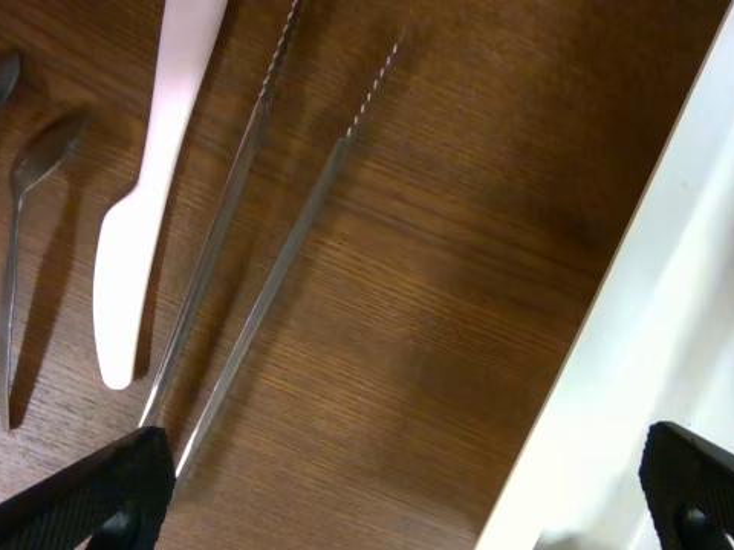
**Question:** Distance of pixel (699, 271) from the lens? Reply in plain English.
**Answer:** Close to 7.5 inches.

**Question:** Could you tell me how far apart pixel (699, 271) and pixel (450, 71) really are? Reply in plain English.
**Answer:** 5.1 inches or so.

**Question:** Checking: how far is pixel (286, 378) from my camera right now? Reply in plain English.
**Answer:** Depth: 8.2 inches.

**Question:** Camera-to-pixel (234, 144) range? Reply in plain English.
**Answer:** Depth: 7.9 inches.

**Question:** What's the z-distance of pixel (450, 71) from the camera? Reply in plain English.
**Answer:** Roughly 7.6 inches from the viewpoint.

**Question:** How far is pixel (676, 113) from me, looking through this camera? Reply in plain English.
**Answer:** Depth: 7.4 inches.

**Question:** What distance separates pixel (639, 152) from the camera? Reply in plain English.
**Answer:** Around 7.5 inches.

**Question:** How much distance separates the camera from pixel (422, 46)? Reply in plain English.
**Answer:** Around 7.6 inches.

